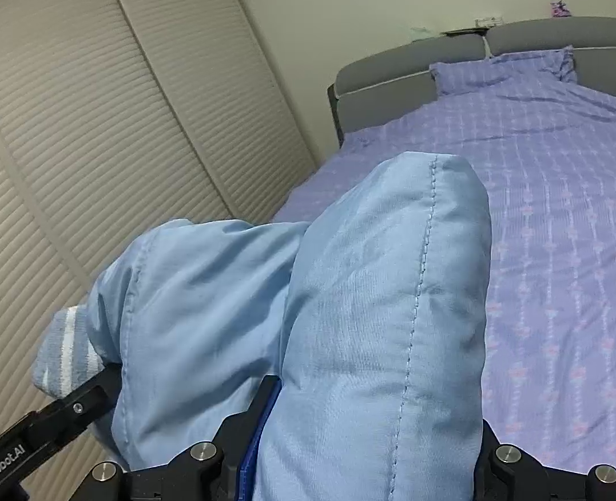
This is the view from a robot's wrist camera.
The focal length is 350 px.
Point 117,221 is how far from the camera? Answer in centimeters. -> 137.4 cm
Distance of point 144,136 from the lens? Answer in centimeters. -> 150.2 cm
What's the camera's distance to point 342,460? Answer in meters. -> 0.066 m
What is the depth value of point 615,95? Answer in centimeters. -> 100.8 cm
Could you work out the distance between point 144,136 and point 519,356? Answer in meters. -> 1.685 m
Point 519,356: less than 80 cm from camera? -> Yes
